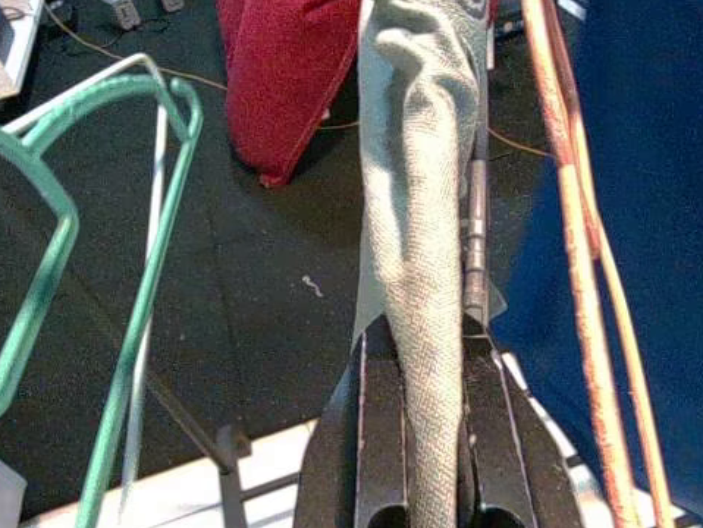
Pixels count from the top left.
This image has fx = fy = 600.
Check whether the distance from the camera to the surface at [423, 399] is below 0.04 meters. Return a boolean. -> false
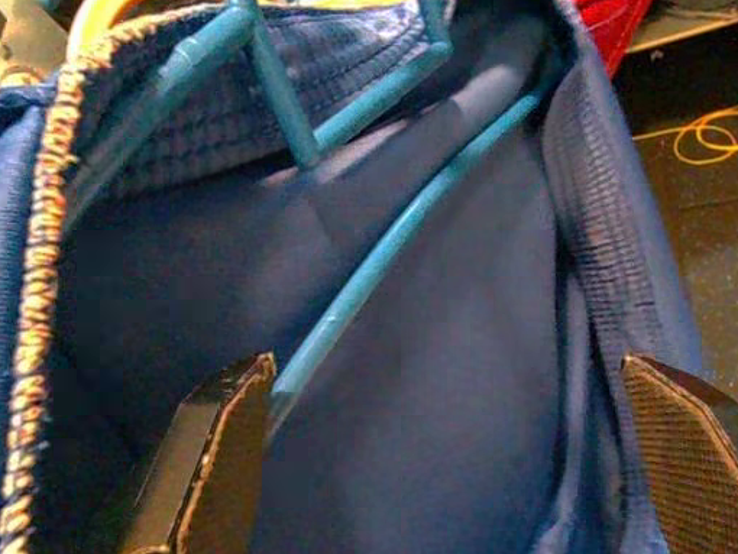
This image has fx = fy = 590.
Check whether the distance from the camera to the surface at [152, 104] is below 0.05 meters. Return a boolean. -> false
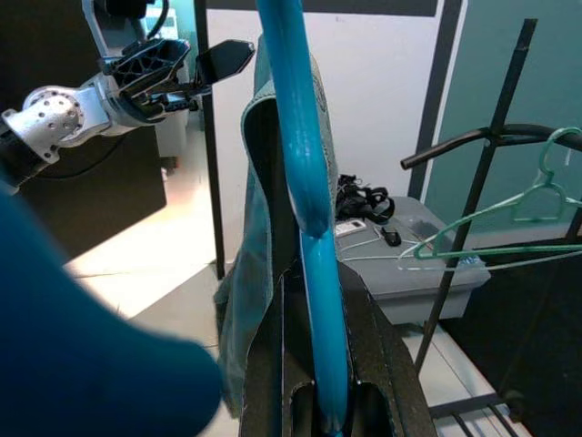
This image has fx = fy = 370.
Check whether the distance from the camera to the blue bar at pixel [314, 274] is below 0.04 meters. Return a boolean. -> false
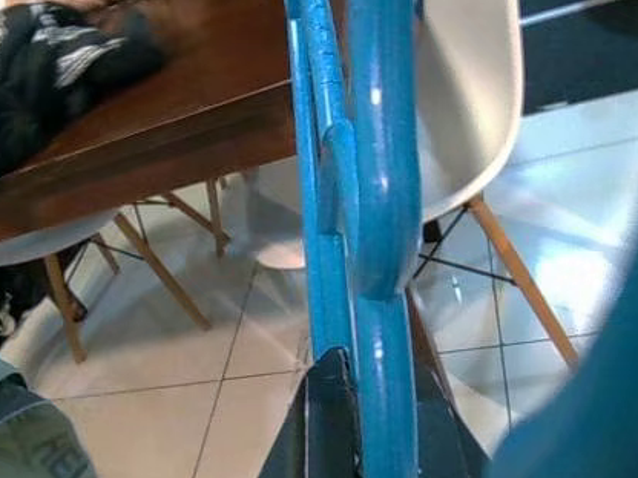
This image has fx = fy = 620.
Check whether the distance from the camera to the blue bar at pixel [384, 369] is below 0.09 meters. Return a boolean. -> true
